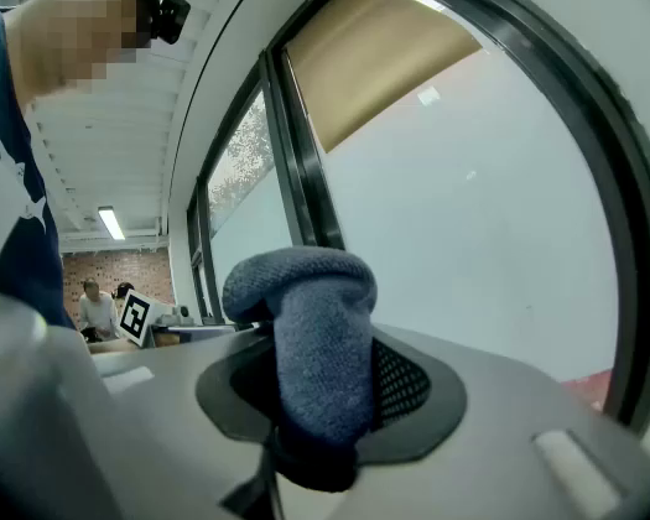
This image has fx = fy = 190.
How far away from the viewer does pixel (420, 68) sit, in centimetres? 30.4 cm
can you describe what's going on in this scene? a wide-angle view shows a blue-grey knitted fabric item held upright in the middle, in front of a dark mesh piece on a pale surface. large black-framed windows curve along the right, with a tan shade partly pulled down. someone in dark blue is close on the left, and there are people by a brick wall in the background.
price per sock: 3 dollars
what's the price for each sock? 3 dollars
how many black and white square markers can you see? just one
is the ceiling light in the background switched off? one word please no
